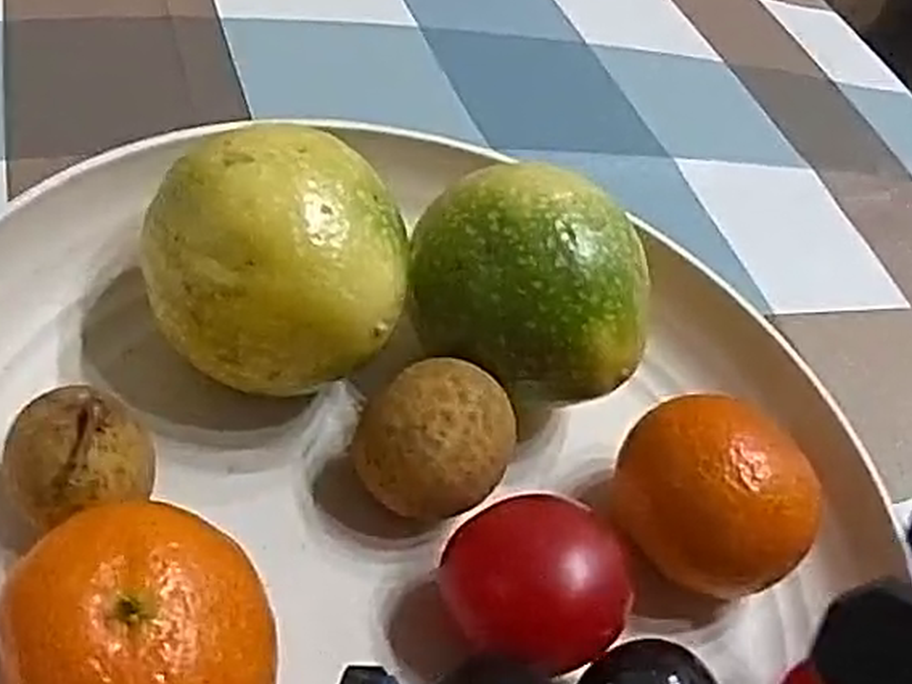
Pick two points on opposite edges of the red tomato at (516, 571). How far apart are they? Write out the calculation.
True size ≈ 3.7 cm
Endpoints: (445, 549), (629, 607)
Apparent size = √((629 - 445)² + (607 - 549)²) = 193 px
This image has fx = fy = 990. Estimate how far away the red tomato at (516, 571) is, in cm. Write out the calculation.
Distance = focal length × true size / apparent size = 990 × 3.7 / 193 = 19.0 cm
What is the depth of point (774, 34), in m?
0.46
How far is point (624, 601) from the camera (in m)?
0.19
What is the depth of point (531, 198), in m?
0.21
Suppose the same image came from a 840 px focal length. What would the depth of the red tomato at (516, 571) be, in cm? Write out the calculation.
Distance = focal length × true size / apparent size = 840 × 3.7 / 193 = 16.1 cm
